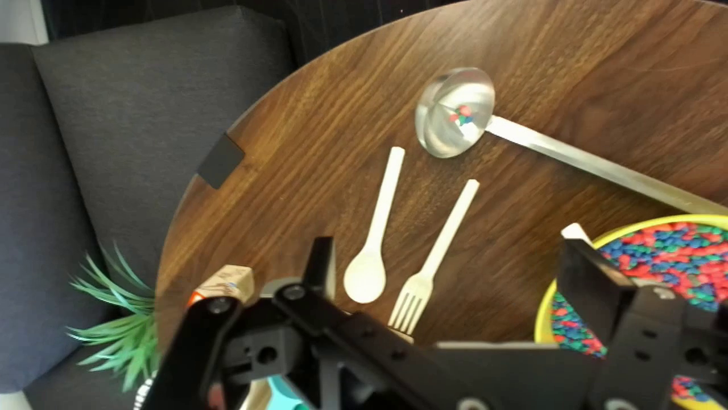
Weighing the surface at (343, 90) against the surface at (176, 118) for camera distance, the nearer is the surface at (343, 90).
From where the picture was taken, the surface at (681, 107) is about twenty-nine centimetres away.
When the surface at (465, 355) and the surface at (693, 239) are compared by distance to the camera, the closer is the surface at (465, 355).
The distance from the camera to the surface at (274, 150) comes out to thirty-seven centimetres.
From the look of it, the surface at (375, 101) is thirty-four centimetres from the camera.
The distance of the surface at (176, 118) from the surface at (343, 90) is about eighty-six centimetres.
